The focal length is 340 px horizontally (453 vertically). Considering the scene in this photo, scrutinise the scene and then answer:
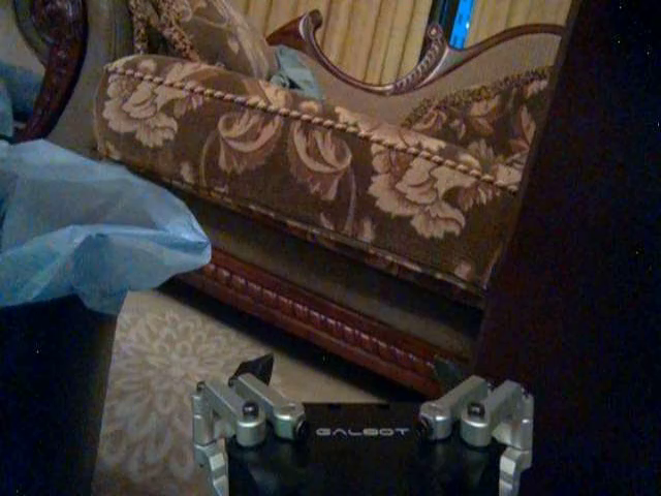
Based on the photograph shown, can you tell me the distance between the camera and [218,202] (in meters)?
0.723

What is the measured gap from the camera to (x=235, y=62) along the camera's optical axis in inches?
37.59

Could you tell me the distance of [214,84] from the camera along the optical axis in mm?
718

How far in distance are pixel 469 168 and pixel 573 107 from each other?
0.320 metres

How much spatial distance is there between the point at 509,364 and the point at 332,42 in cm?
220.6

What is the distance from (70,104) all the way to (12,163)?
2.324 feet

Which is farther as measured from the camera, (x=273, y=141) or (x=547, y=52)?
(x=547, y=52)

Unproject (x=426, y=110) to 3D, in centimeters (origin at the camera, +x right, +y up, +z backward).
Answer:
(35.3, 41.3, -127.6)

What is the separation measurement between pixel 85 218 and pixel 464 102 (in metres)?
1.280

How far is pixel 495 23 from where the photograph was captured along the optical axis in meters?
1.889

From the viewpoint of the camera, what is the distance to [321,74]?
1632 millimetres

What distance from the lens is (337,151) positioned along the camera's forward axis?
0.661 meters

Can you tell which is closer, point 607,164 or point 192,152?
point 607,164

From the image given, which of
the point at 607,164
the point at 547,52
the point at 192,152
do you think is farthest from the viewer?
the point at 547,52

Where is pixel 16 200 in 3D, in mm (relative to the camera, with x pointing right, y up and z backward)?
(-274, 34, -287)

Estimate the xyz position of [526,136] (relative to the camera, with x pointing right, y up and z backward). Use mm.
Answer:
(706, 323, -1220)

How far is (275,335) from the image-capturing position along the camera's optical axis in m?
0.930

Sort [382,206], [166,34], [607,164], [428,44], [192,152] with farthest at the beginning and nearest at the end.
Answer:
[428,44] > [166,34] > [192,152] > [382,206] > [607,164]

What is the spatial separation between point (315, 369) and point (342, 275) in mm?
213

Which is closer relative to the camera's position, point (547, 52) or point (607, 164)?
point (607, 164)

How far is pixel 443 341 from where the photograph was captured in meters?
0.734

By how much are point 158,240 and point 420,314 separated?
592 mm

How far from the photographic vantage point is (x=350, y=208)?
2.139ft
